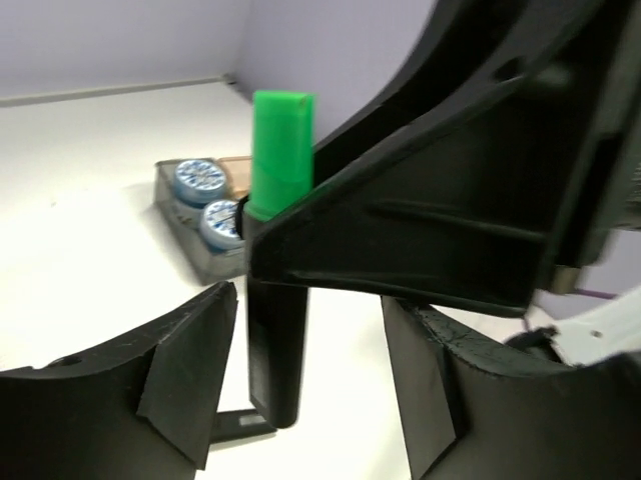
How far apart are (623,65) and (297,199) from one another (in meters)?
0.085

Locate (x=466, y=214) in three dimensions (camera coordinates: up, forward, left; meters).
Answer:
(0.009, 0.108, -0.039)

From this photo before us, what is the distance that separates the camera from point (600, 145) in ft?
0.339

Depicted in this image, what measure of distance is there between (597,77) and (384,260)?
0.223 ft

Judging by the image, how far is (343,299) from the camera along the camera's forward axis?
54.4 cm

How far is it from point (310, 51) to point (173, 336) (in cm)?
78.0

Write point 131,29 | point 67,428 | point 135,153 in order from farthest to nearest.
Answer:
point 131,29
point 135,153
point 67,428

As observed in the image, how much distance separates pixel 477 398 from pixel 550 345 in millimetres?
425

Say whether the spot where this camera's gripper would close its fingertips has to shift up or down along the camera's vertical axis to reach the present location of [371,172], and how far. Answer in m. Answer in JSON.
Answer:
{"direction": "up", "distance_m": 0.035}

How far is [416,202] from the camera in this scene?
104 millimetres

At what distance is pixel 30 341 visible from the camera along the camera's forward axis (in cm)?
35.2

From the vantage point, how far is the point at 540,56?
9.1 cm

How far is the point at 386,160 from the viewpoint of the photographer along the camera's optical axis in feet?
0.325

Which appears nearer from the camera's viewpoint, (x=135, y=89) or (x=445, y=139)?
(x=445, y=139)

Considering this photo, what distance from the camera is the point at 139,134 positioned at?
605 mm

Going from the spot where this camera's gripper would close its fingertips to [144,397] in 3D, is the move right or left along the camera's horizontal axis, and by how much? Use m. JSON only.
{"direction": "left", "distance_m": 0.027}

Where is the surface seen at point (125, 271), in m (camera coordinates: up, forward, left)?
(-0.029, 0.438, 0.222)

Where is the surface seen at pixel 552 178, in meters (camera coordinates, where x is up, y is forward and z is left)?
(0.017, 0.101, -0.060)

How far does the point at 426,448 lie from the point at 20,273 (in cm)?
44.8

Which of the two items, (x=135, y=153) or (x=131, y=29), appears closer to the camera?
(x=135, y=153)

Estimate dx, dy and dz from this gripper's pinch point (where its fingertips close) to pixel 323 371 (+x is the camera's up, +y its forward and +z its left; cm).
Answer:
(-13.0, 30.5, -0.5)

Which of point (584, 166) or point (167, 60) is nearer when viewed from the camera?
point (584, 166)

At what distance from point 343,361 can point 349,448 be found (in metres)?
0.100

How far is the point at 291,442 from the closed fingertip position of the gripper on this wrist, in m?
0.297

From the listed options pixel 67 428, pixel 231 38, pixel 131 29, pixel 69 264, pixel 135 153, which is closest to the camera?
pixel 67 428

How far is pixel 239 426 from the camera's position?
1.196 feet

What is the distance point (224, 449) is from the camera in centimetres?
35.7
